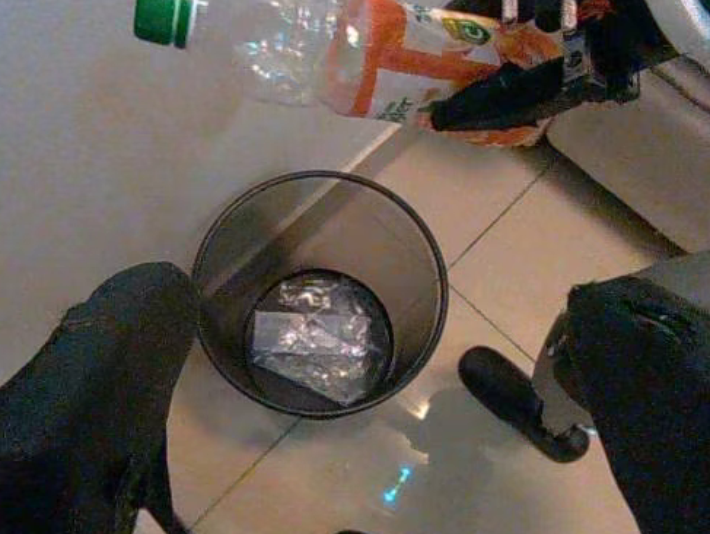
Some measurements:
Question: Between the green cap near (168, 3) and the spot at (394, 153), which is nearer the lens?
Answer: the green cap near (168, 3)

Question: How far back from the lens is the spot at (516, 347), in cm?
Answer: 80.1 centimetres

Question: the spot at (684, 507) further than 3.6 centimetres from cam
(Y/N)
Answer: Y

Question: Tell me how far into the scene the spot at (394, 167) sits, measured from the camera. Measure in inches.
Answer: 32.7 inches

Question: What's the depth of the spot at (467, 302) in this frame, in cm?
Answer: 80.7 centimetres

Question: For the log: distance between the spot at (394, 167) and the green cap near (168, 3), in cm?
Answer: 63.4 centimetres

